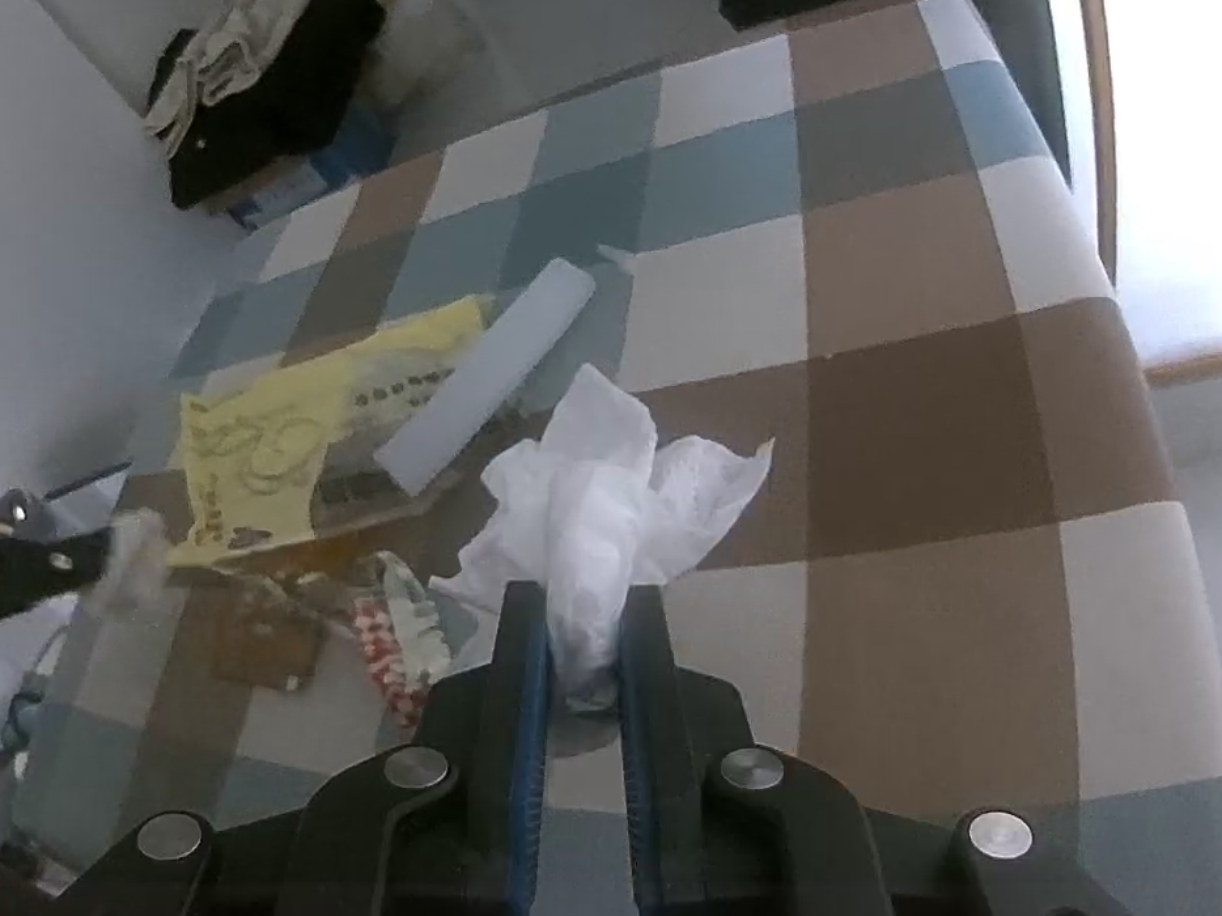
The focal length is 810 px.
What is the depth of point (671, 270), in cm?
27.6
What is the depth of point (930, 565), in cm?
17.1
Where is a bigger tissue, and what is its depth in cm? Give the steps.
Position in the image: (603, 509)
Opposite edges: (497, 457), (674, 576)
Size in pixels = √((674 − 497)² + (576 − 457)²) = 213 px
Actual size ≈ 3.8 cm
Depth = focal length × actual size / size in pixels = 810 × 3.8 / 213 = 14.5 cm
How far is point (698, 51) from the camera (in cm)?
35.6
